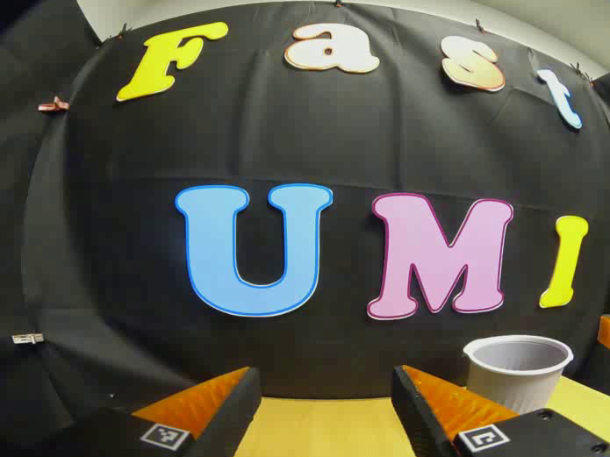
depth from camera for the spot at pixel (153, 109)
approx. 0.519 m

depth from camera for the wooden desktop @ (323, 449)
approx. 0.402 m

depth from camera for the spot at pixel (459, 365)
approx. 0.527 m

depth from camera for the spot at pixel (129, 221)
approx. 0.508 m

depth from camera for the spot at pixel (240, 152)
approx. 0.506 m

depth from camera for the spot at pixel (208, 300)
approx. 0.509 m

